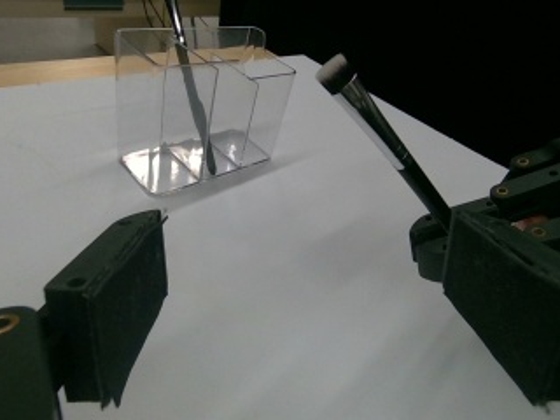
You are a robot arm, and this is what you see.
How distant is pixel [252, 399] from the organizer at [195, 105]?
Straight-line distance, the organizer at [195, 105] to pixel [252, 399]: 18.1 cm.

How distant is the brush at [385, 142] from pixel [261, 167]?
Straight-line distance, pixel [261, 167] to the brush at [385, 142]: 22.1 cm.

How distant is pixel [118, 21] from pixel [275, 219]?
Straight-line distance, pixel [275, 219] to pixel [118, 21]: 181.5 cm.

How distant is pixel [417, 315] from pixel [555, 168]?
Straight-line distance, pixel [555, 168] to pixel [417, 315]: 12.5 cm.

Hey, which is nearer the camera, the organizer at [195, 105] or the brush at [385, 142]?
Comparing the organizer at [195, 105] with the brush at [385, 142], the nearer to the camera is the brush.

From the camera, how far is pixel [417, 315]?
The range from the camera to pixel [417, 315] is 25.8 cm.

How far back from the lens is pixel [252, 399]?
The camera sees pixel [252, 399] at a depth of 18.9 cm.

